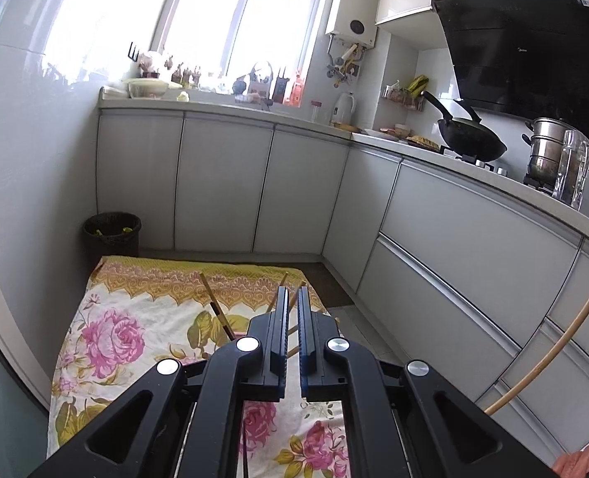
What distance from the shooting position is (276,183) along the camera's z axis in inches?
46.78

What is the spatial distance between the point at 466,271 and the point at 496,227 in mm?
165

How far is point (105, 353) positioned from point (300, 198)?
1083 mm

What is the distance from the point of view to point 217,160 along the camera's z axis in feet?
3.42

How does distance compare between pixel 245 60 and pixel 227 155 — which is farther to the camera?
pixel 245 60

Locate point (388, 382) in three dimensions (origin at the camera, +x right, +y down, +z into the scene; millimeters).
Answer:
(30, 46, 68)

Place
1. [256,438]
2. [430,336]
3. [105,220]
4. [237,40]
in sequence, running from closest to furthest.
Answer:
[256,438] → [430,336] → [105,220] → [237,40]

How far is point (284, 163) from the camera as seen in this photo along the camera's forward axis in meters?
1.16

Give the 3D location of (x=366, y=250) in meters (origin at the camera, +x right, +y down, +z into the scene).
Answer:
(0.318, 0.053, 1.102)

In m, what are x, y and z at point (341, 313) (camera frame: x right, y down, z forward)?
(0.221, 0.348, 1.149)

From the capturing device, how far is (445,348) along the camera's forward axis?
0.67 m

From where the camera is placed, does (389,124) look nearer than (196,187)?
No

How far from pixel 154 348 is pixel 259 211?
2.927ft

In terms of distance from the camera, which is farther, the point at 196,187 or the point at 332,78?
the point at 332,78

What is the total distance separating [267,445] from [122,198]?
1.10 metres

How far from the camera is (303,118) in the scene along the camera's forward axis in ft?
5.17

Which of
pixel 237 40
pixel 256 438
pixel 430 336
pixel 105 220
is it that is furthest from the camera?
pixel 237 40

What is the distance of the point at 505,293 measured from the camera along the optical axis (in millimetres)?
501

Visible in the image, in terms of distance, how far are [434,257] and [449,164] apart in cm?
30.7

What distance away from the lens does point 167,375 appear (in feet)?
0.20

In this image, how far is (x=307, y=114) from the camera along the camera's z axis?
1579 millimetres

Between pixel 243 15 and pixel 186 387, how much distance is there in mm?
2001

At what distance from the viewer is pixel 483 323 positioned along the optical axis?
55.5 centimetres
